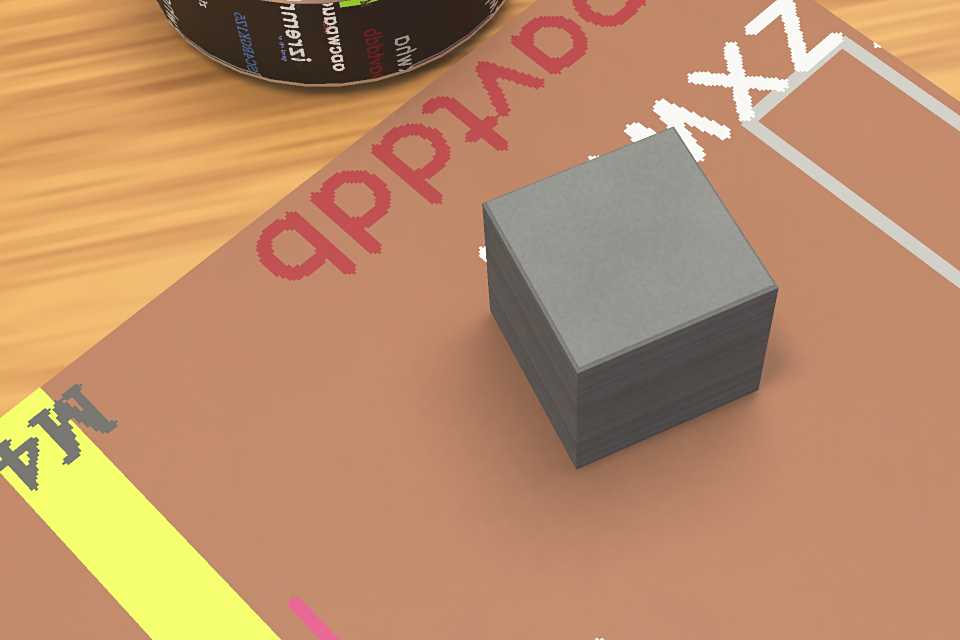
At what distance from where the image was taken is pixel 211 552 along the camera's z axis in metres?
0.32

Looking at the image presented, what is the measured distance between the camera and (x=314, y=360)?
1.096 feet

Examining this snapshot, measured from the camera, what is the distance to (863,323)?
333mm

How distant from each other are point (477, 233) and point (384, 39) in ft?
0.14

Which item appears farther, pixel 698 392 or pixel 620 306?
pixel 698 392

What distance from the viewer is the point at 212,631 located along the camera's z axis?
0.31 metres

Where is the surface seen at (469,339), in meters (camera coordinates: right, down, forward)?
(-0.002, 0.004, 0.335)

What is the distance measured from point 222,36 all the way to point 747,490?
0.14 meters

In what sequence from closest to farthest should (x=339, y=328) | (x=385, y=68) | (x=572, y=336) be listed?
(x=572, y=336), (x=339, y=328), (x=385, y=68)

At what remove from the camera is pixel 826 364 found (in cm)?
32.9

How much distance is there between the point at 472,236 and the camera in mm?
347

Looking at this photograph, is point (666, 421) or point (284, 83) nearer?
point (666, 421)

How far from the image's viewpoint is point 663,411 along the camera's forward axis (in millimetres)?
315

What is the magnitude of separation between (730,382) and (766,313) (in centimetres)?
2.1

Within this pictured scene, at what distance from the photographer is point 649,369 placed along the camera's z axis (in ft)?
0.98

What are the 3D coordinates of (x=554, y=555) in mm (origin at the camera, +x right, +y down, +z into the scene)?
(13, 42, 311)

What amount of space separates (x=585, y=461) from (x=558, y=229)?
4.5cm
